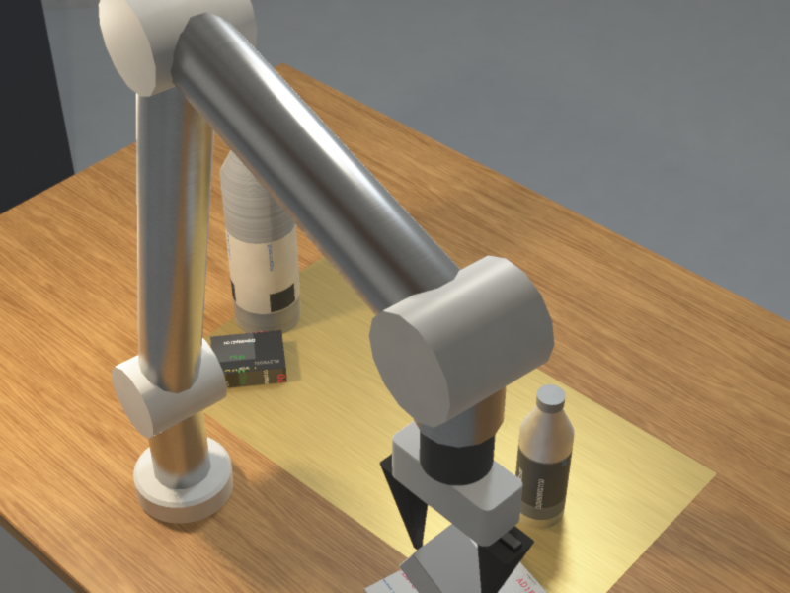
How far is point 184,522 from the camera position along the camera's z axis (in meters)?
1.491

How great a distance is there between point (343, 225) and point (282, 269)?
2.503 feet

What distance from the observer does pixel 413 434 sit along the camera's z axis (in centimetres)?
99.1

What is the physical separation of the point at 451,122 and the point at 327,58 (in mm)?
462

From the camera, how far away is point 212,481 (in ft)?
4.912

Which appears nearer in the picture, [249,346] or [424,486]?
[424,486]

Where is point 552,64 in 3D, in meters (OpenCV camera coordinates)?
(0.438, -0.644, 3.701)

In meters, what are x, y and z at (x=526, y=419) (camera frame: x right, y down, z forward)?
(0.141, 0.131, 1.423)

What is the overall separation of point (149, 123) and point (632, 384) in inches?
31.60

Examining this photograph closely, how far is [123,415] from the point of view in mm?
1623

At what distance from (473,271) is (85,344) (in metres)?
0.948

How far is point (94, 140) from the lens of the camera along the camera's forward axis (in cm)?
341.7

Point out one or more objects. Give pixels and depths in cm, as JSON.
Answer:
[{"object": "box", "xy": [251, 358], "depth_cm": 166.0}]

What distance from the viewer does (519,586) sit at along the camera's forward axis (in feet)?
4.598

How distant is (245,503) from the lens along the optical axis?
4.983 ft

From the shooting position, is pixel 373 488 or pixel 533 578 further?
pixel 373 488

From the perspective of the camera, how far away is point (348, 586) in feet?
4.699
